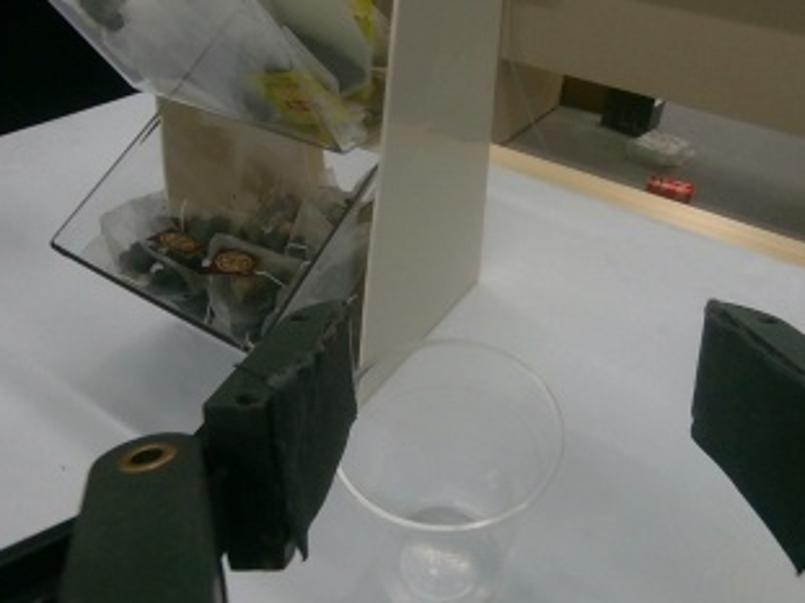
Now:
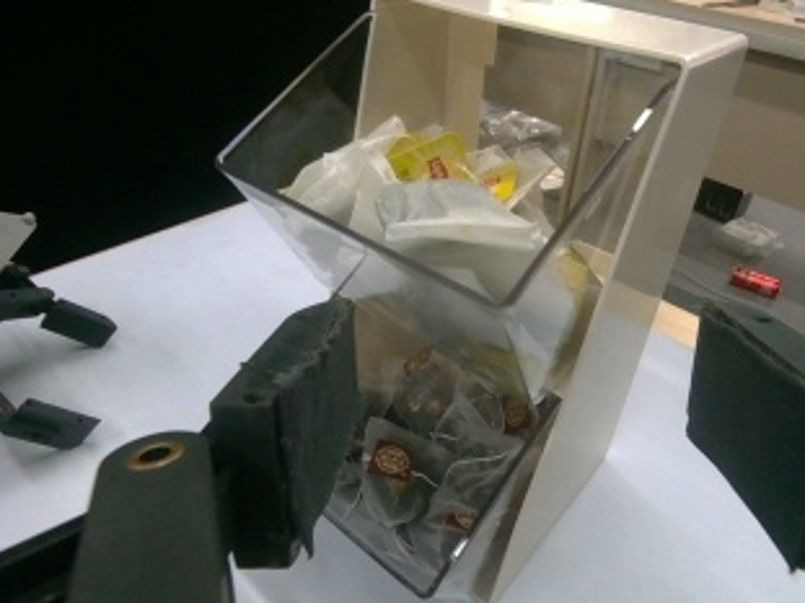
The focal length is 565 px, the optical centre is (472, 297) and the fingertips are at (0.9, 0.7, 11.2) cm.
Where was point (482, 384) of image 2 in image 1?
[328, 193]
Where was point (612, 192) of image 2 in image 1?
out of view
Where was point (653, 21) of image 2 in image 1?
out of view
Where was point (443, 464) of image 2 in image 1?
[295, 271]
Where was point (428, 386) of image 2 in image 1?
[281, 212]
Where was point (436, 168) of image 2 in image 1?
out of view
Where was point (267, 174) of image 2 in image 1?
out of view
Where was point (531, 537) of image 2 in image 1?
[397, 350]
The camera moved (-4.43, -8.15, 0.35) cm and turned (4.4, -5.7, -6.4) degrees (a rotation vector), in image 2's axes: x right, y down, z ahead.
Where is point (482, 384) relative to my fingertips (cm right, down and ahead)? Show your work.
Same point in image 1: (328, 193)
Lens distortion: small
Corrected for the turn = (328, 193) rotated by (-4.4, 5.7, 6.4) degrees = (397, 227)
Parallax in y = 227 - 384 = -157 px
Pixels from centre = 227 - 297 = -70 px
Depth = (focal length × move down - pixels from centre × move ahead) / parallax = (565 × (-8.15) - (-70) × 0.35) / (-157) = (-4604.75 - (-24.5)) / (-157) = -4580.25 / (-157) = 29.2 cm
Right of the camera = (x - centre x) × depth / focal length = (482 - 472) × 29.2 / 565 = 0.5 cm
Down from the camera = (y - centre y) × depth / focal length = (384 - 297) × 29.2 / 565 = 4.5 cm
From the fingertips = (right, down, depth) - fingertips = (0.5, 4.5, 29.2) - (0.9, 0.7, 11.2) = (-0.4, 3.8, 18.0) cm
Would the fingertips close on that exact spot? no
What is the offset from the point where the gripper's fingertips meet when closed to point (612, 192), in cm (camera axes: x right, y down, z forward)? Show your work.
Same point in image 1: out of view, so can't triangulate
Depth by eye ≈ 17.5 cm
Right of the camera = (x - centre x) × depth / focal length = (612 - 472) × 17.5 / 565 = 4.3 cm
Down from the camera = (y - centre y) × depth / focal length = (192 - 297) × 17.5 / 565 = -3.3 cm
From the fingertips = (right, down, depth) - fingertips = (4.3, -3.3, 17.5) - (0.9, 0.7, 11.2) = (3.4, -4.0, 6.3) cm
Would the fingertips close on that exact spot? no
